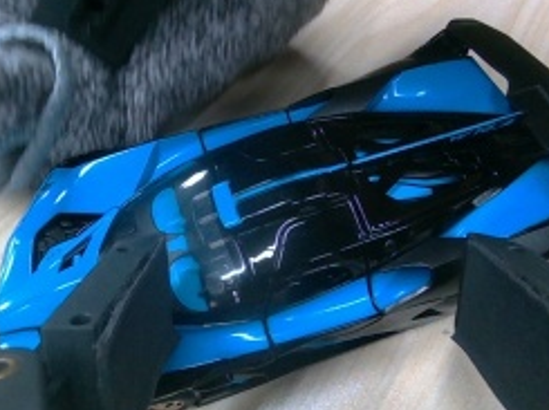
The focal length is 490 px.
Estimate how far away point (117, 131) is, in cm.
13.1
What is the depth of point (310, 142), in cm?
12.2
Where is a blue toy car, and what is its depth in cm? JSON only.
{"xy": [312, 202], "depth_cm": 11.4}
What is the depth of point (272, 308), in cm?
11.0
